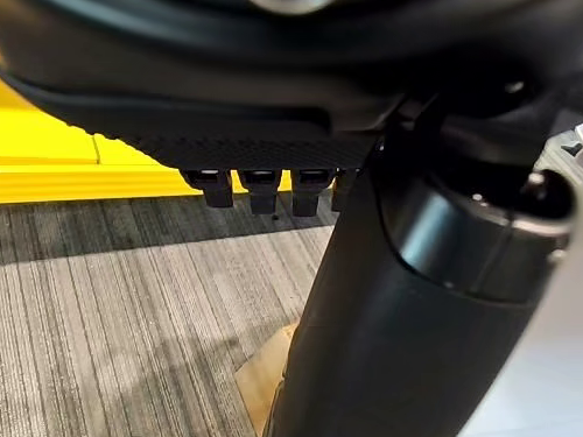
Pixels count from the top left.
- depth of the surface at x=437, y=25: 5cm
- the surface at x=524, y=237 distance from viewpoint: 6cm
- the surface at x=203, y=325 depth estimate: 57cm
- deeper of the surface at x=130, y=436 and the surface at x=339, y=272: the surface at x=130, y=436
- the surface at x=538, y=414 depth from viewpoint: 25cm
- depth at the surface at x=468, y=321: 7cm
